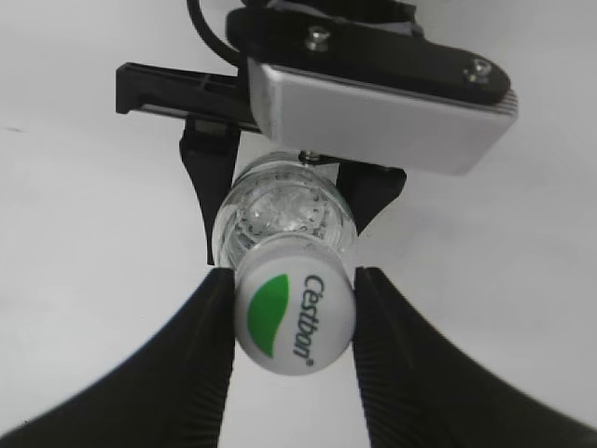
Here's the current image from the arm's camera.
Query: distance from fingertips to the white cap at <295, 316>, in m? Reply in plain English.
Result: Straight-line range from the fingertips to the white cap at <295, 316>: 0.012 m.
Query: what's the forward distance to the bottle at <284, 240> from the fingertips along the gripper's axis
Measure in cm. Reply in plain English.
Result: Depth-wise, along the approach, the bottle at <284, 240> lies in front of the fingers by 0.6 cm.
